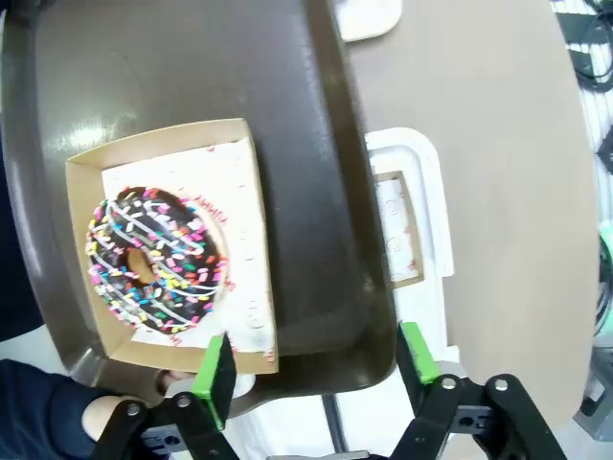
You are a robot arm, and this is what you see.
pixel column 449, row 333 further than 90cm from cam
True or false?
false

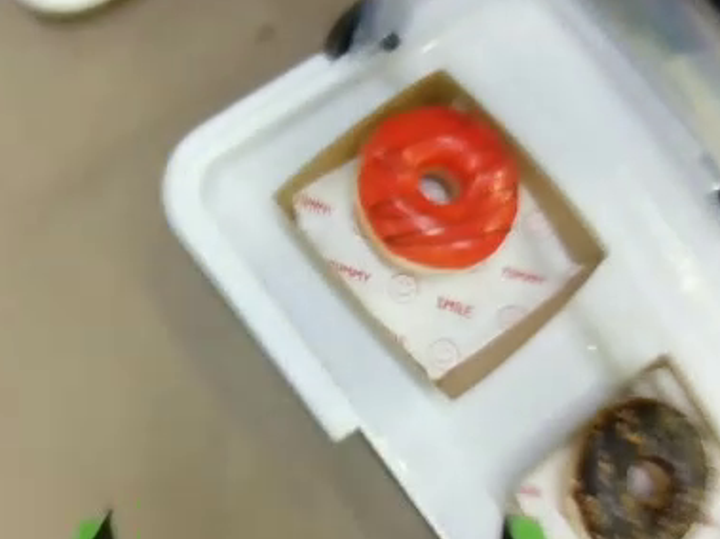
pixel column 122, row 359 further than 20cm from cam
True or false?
true

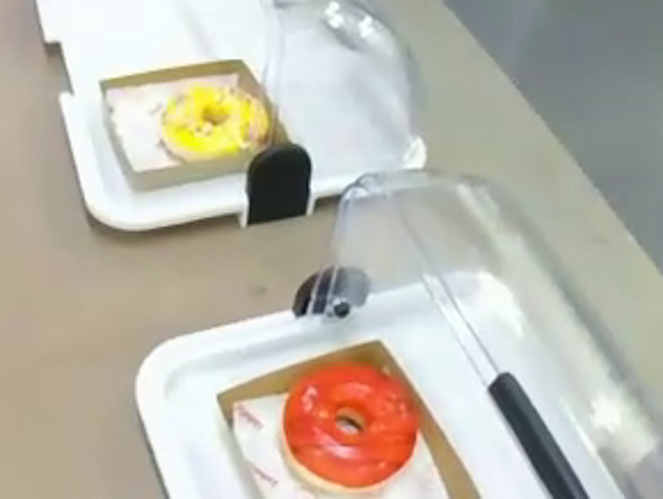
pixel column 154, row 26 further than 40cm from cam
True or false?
true

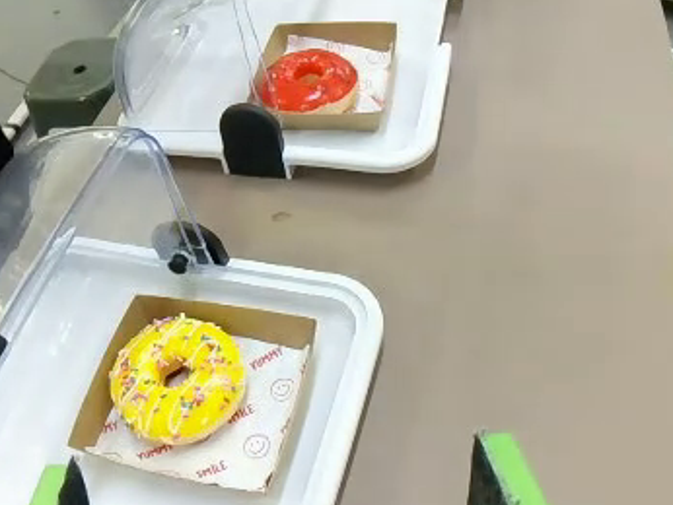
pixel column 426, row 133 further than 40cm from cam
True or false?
true

